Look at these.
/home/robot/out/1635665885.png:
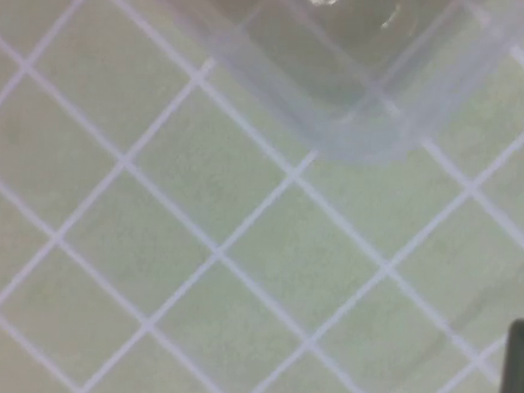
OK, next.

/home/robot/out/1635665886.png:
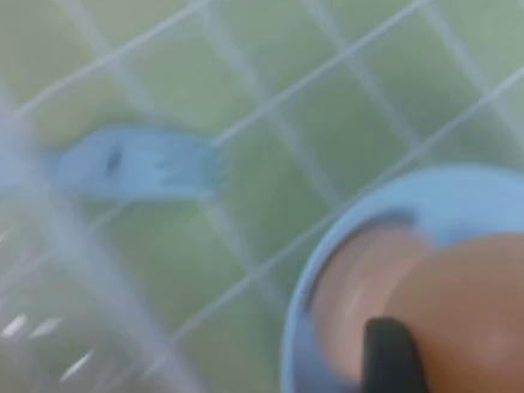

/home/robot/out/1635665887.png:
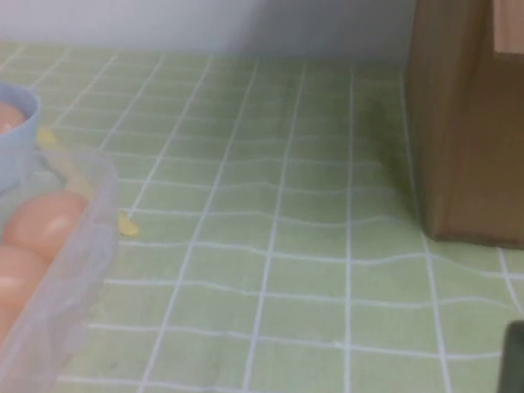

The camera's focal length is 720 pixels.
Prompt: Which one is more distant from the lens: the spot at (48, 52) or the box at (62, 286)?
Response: spot at (48, 52)

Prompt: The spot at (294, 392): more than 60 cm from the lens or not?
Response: No

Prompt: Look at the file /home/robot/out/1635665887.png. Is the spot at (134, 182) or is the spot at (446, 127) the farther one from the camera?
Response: spot at (134, 182)

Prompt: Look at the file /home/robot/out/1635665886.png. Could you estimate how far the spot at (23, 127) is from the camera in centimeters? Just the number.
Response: 27.1

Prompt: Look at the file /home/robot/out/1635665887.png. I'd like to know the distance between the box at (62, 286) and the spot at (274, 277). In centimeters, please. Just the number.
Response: 13.9

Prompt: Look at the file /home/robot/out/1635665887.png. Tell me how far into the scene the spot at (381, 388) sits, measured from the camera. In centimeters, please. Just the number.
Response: 34.3

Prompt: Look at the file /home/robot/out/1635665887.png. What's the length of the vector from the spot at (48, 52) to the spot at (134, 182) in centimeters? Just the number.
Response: 31.4

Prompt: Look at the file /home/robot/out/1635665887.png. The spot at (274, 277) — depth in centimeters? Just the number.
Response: 42.3

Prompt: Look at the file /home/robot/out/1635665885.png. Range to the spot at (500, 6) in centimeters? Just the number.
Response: 25.4

